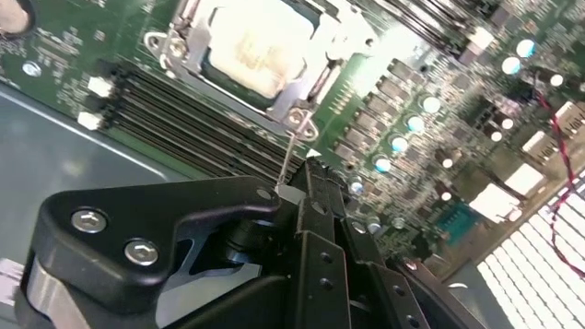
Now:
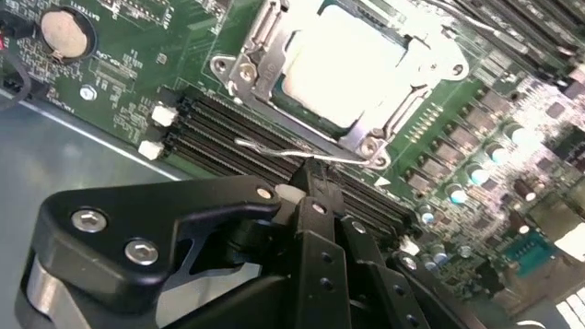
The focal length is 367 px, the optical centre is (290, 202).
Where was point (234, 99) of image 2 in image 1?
[167, 72]
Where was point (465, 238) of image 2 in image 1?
[398, 209]
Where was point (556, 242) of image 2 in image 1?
[471, 204]
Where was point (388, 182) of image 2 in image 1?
[318, 153]
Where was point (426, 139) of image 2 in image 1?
[349, 111]
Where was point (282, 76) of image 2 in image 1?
[208, 49]
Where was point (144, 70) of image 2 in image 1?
[83, 47]
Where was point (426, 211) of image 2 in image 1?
[355, 181]
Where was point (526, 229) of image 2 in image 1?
[448, 195]
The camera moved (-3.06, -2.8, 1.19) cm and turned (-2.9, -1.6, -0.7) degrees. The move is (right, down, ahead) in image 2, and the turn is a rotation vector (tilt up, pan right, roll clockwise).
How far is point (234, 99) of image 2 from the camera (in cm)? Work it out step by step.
Same point in image 1: (167, 72)
Lens distortion: small
With the camera's turn undone = (167, 72) rotated by (2.9, 1.6, 0.7) degrees = (178, 51)
Disparity in x = 178 - 234 = -56 px
Pixels from centre = 178 - 290 = -112 px
Depth = (focal length × move right - pixels from centre × move ahead) / disparity = (367 × (-3.06) - (-112) × 1.19) / (-56) = (-1123.02 - (-133.28)) / (-56) = -989.74 / (-56) = 17.7 cm
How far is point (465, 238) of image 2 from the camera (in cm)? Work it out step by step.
Same point in image 1: (398, 209)
Lens distortion: small
With the camera's turn undone = (398, 209) rotated by (2.9, 1.6, 0.7) degrees = (409, 192)
Disparity in x = 409 - 465 = -56 px
Pixels from centre = 409 - 290 = 119 px
Depth = (focal length × move right - pixels from centre × move ahead) / disparity = (367 × (-3.06) - 119 × 1.19) / (-56) = (-1123.02 - 141.61) / (-56) = -1264.63 / (-56) = 22.6 cm
